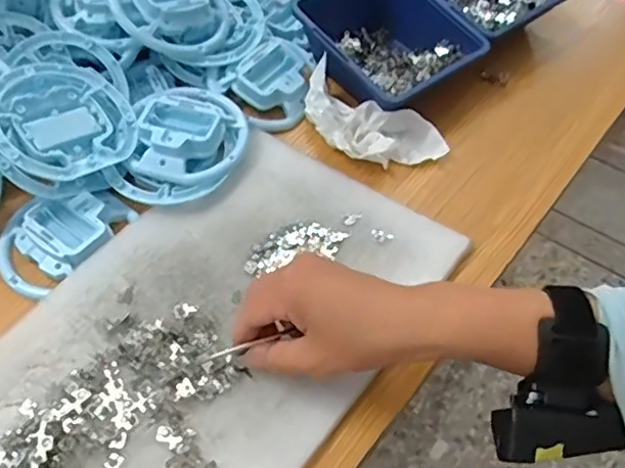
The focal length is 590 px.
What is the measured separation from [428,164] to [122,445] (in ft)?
1.018

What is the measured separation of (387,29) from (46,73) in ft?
1.003

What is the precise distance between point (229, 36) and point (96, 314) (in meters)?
0.276

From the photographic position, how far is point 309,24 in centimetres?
50.1

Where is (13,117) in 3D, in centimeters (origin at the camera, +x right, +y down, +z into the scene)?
(-21.8, -8.5, 43.5)

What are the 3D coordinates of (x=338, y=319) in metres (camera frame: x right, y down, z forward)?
(0.014, 0.047, 0.324)

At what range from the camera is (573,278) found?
1256 mm

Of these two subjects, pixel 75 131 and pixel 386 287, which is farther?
pixel 75 131

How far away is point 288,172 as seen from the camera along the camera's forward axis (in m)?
0.483

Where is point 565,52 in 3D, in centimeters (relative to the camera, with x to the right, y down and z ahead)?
(25.5, -18.3, 59.6)

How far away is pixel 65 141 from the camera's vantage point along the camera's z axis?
0.446 meters

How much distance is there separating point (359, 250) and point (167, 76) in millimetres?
242

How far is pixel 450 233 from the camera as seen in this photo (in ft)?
1.446

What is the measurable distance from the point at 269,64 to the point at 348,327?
29.7 cm

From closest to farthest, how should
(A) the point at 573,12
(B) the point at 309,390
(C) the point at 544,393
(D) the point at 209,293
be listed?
(C) the point at 544,393 → (B) the point at 309,390 → (D) the point at 209,293 → (A) the point at 573,12

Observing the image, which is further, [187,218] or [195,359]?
[187,218]

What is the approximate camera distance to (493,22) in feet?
1.823

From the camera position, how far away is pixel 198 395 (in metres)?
0.368

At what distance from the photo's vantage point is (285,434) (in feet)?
1.164

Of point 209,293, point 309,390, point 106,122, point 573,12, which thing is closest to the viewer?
point 309,390

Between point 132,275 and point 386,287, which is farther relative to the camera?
point 132,275

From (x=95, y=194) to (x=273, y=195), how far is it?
0.449 feet

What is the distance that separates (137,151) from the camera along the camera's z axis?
47.2 cm
